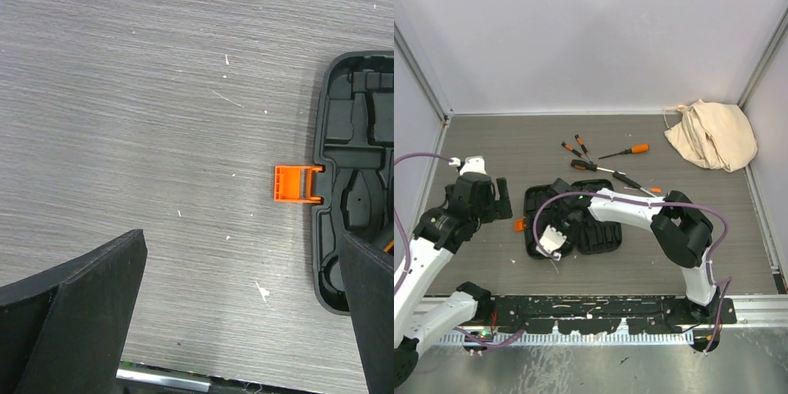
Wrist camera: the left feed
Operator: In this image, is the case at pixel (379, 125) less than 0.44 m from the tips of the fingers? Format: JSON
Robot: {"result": true}
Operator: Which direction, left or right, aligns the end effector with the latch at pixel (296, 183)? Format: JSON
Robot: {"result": "right"}
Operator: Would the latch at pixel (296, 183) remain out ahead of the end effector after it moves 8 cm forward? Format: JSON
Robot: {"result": true}
